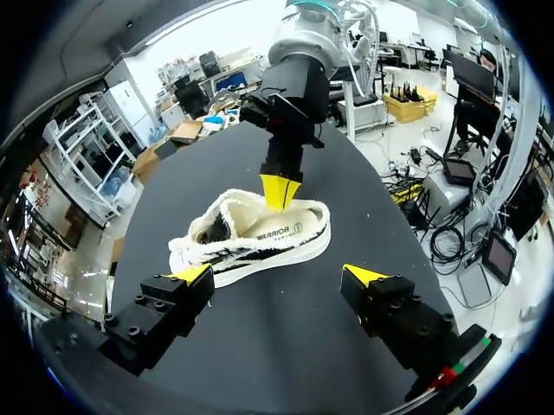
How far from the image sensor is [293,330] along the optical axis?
0.615 feet

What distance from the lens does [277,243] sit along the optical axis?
19.9cm

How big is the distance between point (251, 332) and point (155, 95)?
521.8 cm

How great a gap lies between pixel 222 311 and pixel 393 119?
211.8cm

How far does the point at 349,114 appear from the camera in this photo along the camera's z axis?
1345 mm

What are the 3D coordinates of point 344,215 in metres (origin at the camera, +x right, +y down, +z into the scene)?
(0.103, 0.020, 0.271)

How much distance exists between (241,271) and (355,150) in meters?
0.322

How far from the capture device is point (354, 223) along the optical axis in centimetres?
25.8

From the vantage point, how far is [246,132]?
550 millimetres

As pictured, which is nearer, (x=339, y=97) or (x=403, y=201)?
(x=403, y=201)

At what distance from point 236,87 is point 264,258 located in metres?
1.571

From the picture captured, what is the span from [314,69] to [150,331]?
24.8 cm

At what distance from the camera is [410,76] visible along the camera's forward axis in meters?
2.525

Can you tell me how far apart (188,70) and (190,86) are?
1.496 meters

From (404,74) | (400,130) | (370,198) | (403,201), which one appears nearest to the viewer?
(370,198)

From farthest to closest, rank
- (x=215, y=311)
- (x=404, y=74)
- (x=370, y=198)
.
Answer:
(x=404, y=74) → (x=370, y=198) → (x=215, y=311)

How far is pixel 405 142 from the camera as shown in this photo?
1389 millimetres

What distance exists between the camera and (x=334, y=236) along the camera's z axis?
0.836 feet

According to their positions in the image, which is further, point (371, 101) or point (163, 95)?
point (163, 95)

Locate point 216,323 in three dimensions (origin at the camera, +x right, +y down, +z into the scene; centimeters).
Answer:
(-9.0, 17.6, 21.3)

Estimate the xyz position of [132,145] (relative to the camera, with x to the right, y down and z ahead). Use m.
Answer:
(-2.923, -1.150, 2.672)

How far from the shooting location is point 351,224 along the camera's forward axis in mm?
258

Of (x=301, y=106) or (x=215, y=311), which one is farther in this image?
(x=215, y=311)
